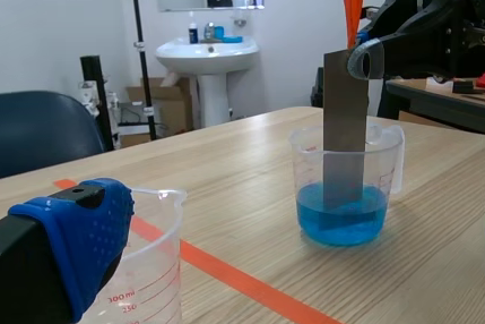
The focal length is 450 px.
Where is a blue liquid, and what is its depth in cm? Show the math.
Location: (353, 223)
Opposite edges: (297, 212), (384, 217)
Span in the image = √((384 − 297)² + (217 − 212)²) = 87 px
Physical span ≈ 7.3 cm
Depth = focal length × physical span ÷ span in the image = 450 × 7.3 ÷ 87 = 37.8 cm
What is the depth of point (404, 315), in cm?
28.9
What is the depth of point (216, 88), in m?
2.040
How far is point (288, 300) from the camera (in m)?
0.306
